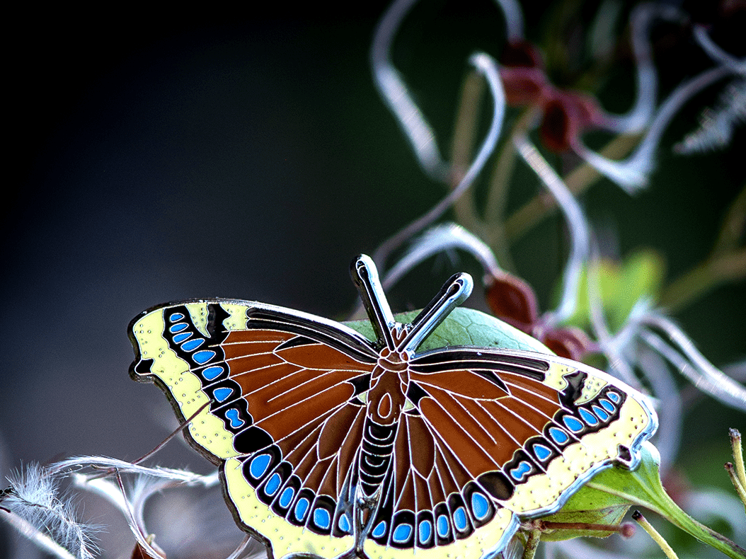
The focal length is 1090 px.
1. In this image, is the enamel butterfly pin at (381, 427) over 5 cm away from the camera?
Yes
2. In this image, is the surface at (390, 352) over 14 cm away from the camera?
No
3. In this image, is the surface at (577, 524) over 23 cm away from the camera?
No
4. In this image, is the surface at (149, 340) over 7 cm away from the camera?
Yes
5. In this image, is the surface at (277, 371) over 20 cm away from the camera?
No
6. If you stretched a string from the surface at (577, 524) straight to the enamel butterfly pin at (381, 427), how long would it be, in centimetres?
1.9
